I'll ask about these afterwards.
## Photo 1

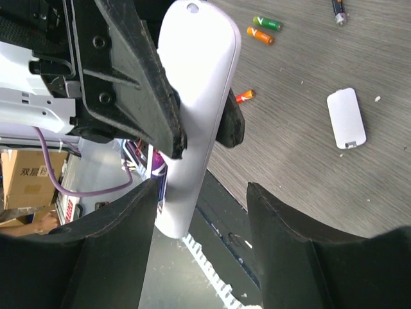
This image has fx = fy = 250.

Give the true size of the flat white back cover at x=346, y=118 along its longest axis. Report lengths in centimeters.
6.3 cm

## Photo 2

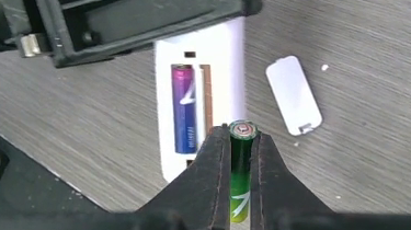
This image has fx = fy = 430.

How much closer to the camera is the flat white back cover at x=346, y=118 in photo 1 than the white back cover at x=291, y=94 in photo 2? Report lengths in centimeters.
7.8 cm

